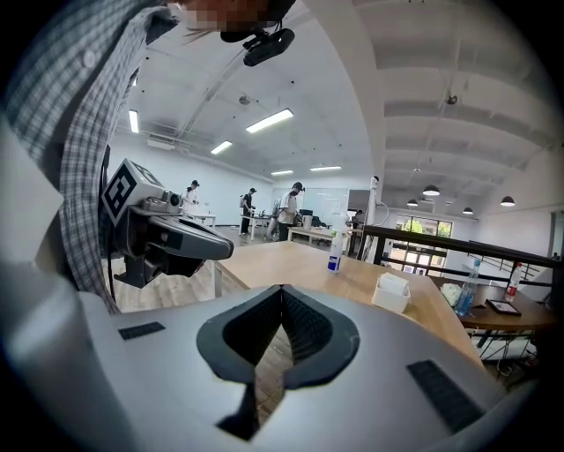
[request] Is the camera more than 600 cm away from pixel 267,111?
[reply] No
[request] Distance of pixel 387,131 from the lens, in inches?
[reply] 100.8
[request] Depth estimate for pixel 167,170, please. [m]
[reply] 3.748
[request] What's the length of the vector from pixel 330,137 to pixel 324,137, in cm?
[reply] 20.0
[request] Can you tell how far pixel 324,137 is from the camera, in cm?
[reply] 379.4
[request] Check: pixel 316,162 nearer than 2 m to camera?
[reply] No
